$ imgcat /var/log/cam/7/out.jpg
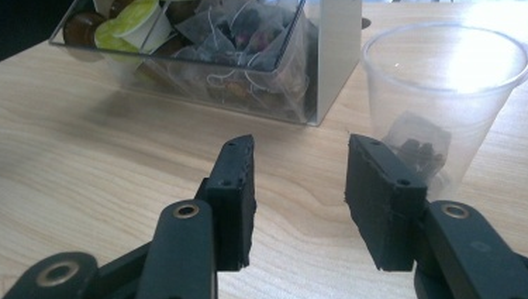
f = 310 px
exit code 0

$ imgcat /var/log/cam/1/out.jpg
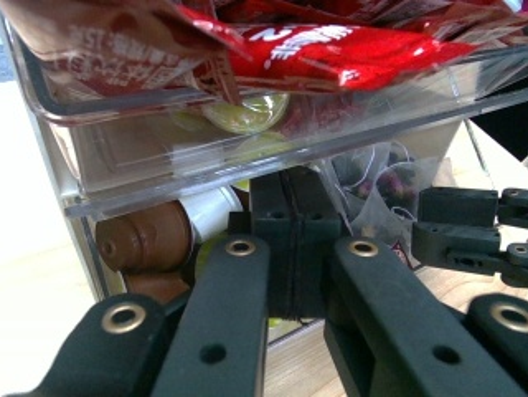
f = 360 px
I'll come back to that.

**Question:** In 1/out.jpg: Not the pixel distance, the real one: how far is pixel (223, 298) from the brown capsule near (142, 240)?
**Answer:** around 0.126 m

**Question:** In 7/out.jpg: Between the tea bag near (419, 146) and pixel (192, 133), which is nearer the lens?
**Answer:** the tea bag near (419, 146)

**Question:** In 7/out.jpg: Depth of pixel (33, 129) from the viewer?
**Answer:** around 0.342 m

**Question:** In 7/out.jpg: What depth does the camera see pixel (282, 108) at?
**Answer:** around 0.244 m

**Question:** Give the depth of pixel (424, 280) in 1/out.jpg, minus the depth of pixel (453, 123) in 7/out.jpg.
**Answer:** 0.174 m

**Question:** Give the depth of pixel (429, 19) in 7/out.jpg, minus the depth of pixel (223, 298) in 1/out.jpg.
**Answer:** 0.311 m

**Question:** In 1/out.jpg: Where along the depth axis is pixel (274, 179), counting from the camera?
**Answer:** around 0.113 m

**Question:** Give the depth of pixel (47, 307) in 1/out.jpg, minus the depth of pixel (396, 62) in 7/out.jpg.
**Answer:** 0.063 m

